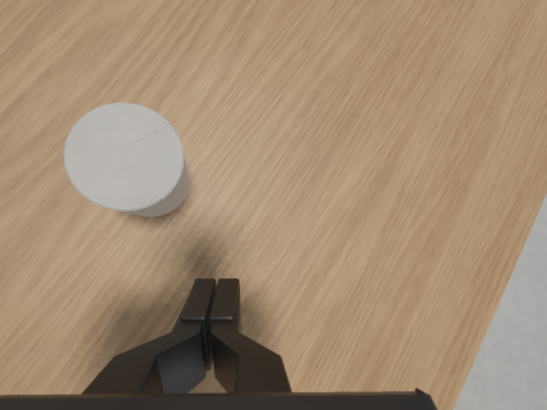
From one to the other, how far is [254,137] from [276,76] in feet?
0.17

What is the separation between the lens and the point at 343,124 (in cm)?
24.3

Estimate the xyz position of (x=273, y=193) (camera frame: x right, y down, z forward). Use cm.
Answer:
(0.0, -0.9, 22.4)

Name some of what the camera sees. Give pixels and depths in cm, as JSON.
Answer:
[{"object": "cylinder", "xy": [127, 160], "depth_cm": 13.1}]

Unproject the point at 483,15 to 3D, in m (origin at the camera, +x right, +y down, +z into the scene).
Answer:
(0.208, -0.188, 0.291)

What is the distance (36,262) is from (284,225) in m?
0.16

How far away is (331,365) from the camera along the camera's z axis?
22.6 cm

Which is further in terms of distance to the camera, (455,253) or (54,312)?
(455,253)

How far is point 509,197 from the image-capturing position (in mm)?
282

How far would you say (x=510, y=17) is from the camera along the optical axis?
300 mm

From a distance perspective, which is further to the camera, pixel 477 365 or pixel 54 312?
pixel 477 365

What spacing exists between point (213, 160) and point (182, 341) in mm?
149

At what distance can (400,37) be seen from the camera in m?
0.26

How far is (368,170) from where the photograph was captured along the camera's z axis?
24.6cm

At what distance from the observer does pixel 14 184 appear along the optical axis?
7.20 inches

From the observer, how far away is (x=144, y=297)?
0.20 m

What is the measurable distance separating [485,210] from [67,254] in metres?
0.34

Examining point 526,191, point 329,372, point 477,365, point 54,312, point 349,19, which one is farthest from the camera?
point 477,365
